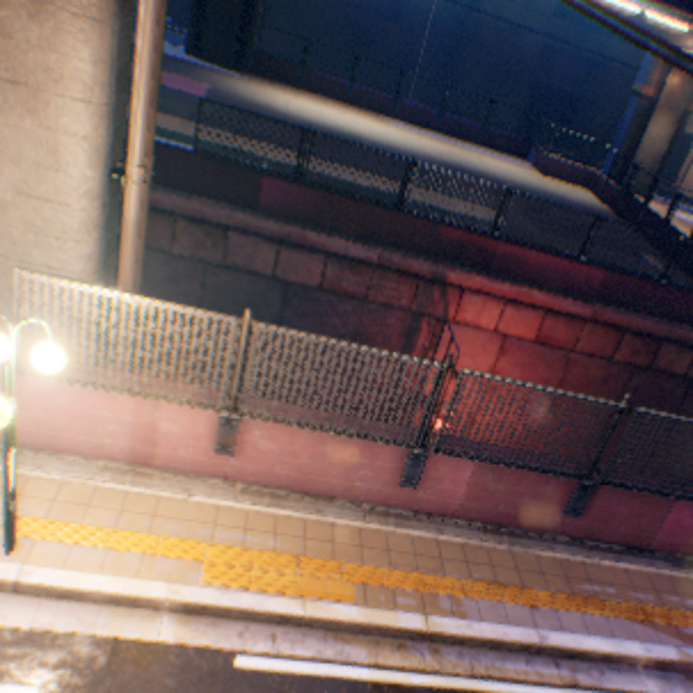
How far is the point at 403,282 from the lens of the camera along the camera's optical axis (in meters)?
19.4

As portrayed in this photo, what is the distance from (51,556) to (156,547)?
1008 millimetres

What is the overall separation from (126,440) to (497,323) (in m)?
13.0

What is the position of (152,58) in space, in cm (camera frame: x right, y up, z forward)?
(-208, 307, 914)

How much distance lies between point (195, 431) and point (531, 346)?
43.9ft

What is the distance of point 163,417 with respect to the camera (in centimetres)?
879

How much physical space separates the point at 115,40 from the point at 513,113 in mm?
44611

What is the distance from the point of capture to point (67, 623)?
695 cm

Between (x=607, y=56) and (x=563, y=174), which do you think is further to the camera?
(x=607, y=56)

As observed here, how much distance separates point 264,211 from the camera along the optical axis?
18.8 meters

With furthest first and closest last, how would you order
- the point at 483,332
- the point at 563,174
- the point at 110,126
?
the point at 563,174 > the point at 483,332 > the point at 110,126

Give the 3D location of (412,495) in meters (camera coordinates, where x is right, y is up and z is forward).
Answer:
(0.89, -1.97, 9.37)

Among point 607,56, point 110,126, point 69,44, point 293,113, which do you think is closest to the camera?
point 69,44

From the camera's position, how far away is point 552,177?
122 ft

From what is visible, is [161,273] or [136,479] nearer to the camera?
[136,479]

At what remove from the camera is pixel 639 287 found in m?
19.8

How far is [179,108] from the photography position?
89.3ft

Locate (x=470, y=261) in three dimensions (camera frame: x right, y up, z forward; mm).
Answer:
(3283, 2065, 19426)

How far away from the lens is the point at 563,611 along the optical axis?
8328mm

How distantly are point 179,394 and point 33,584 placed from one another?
8.16ft

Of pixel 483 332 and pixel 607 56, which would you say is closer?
pixel 483 332

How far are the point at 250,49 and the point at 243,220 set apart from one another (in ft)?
72.7

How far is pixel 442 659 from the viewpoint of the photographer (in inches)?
294
